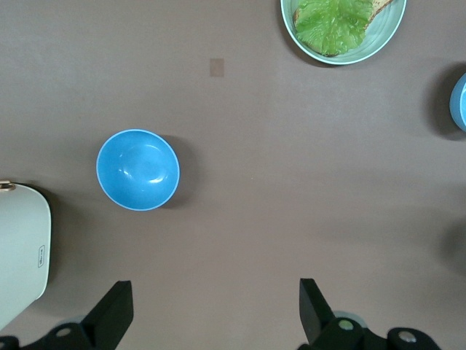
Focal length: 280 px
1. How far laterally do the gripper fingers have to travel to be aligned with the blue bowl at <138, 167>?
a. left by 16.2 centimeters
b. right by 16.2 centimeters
a
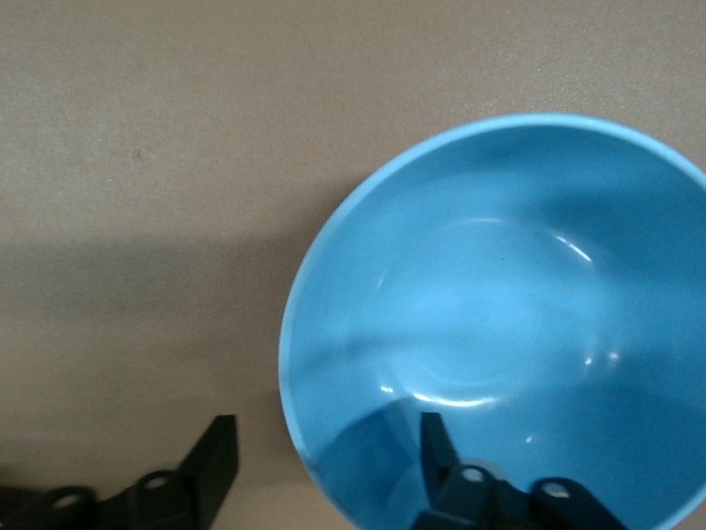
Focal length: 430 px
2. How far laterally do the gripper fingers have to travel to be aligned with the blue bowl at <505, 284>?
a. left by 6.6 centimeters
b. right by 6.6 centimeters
b
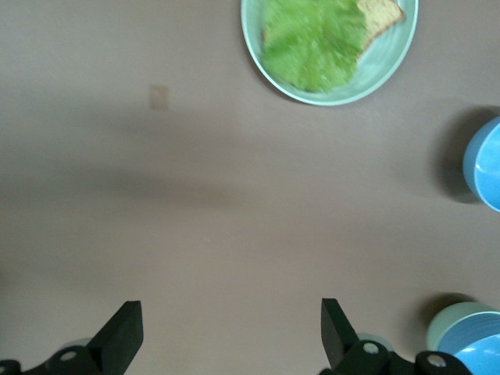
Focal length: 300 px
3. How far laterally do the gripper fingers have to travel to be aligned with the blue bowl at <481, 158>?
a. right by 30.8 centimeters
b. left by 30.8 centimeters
a
